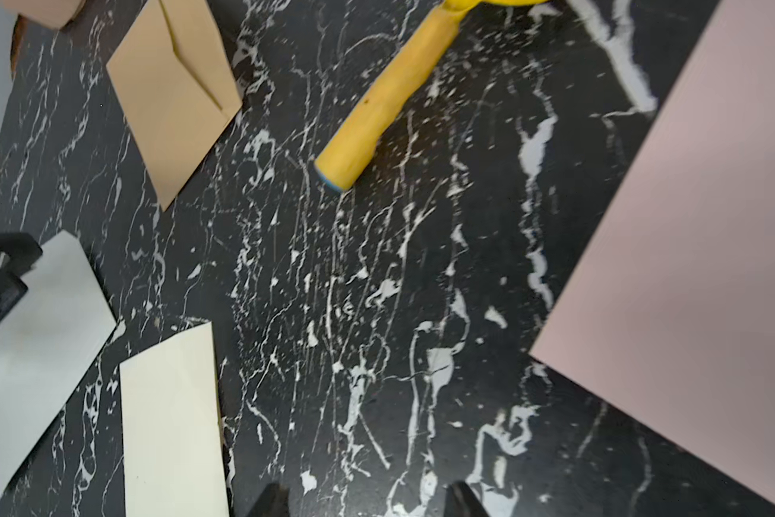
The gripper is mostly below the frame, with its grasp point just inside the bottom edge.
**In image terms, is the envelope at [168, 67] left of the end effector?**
yes

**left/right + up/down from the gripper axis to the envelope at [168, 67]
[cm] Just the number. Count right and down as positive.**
[-19.0, -8.2]

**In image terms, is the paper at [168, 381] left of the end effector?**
yes

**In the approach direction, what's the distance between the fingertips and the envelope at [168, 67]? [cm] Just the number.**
35.1

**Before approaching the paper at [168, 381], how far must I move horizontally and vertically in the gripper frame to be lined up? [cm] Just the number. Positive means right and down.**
[-15.2, 11.5]

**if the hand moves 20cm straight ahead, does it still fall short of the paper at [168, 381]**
no

